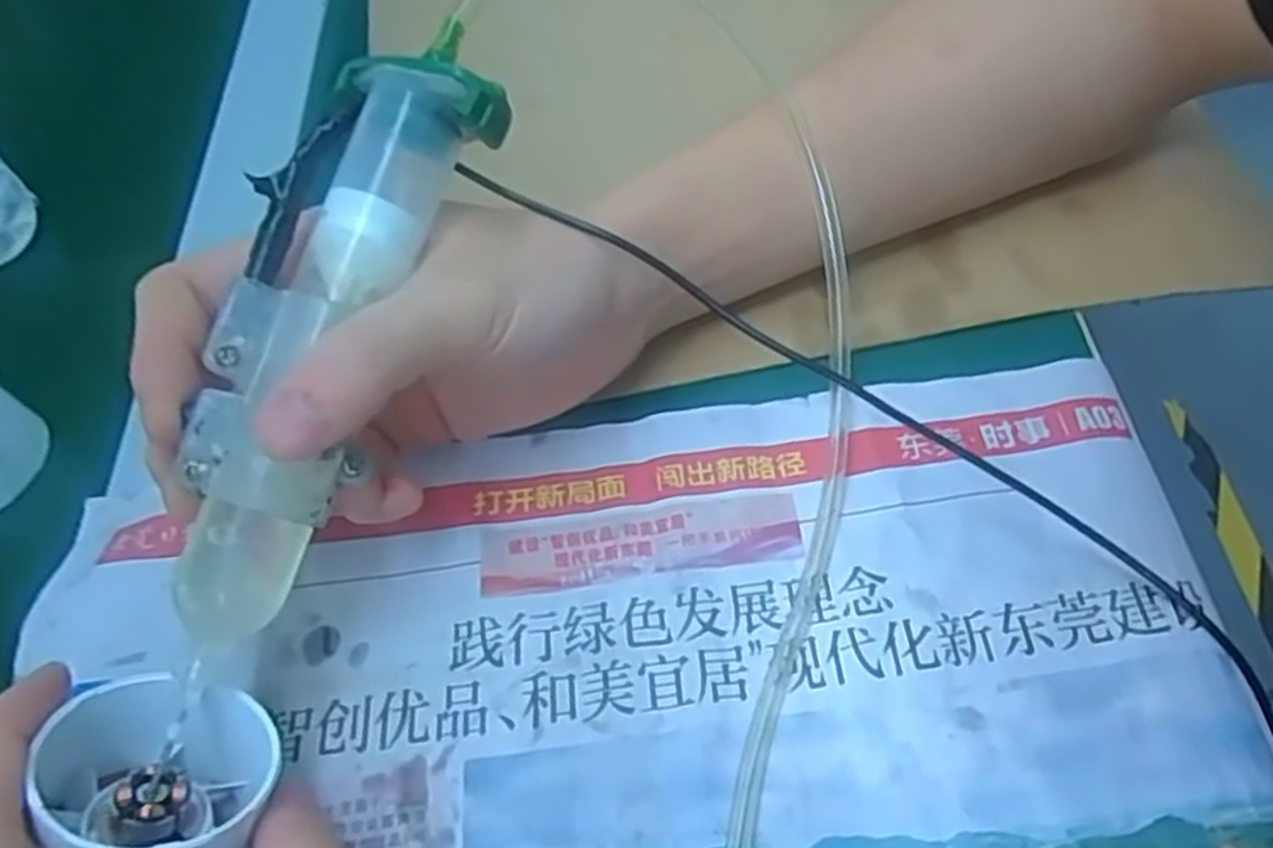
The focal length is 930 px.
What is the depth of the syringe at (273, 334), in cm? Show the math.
Edges: (458, 21), (180, 624)
Actual span ≈ 17.2 cm
Apparent span = √((458 − 180)² + (624 − 21)²) = 664 px
Depth = focal length × actual span ÷ apparent span = 930 × 17.2 ÷ 664 = 24.1 cm
